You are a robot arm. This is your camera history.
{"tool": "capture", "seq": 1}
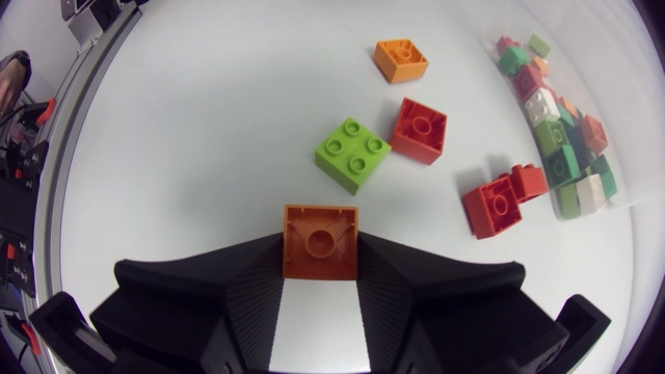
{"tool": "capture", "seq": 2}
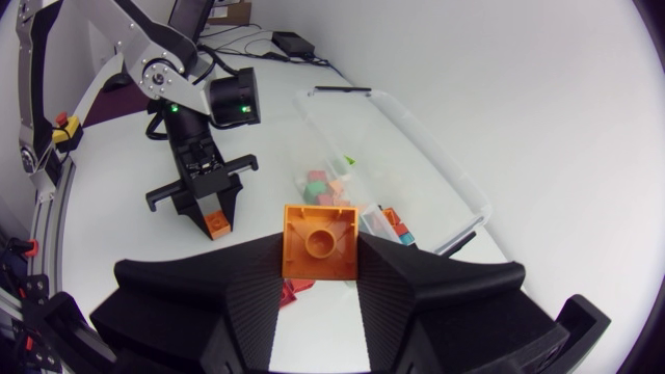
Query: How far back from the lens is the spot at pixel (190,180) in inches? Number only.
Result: 9.0
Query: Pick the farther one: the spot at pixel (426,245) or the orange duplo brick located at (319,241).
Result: spot at pixel (426,245)
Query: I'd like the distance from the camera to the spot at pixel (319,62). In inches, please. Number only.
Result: 35.1
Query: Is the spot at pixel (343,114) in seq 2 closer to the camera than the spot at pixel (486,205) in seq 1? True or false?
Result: False.
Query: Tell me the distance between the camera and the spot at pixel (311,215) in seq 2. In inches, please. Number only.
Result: 4.2
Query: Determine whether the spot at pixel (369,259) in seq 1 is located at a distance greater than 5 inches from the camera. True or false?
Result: False.
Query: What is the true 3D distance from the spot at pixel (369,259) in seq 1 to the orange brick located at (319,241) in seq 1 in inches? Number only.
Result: 1.1
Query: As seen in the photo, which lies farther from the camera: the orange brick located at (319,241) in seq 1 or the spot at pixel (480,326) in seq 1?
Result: orange brick located at (319,241) in seq 1
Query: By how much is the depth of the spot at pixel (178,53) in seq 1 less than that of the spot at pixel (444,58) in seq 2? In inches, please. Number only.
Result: 12.4
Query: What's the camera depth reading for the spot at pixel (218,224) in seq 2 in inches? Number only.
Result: 12.5
